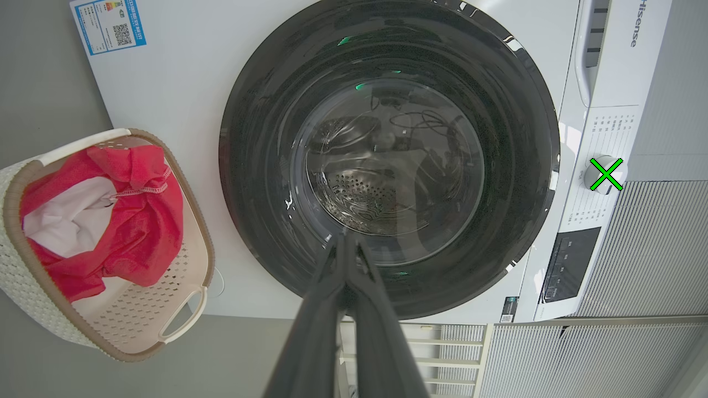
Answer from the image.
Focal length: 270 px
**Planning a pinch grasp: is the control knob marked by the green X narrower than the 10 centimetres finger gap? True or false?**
True

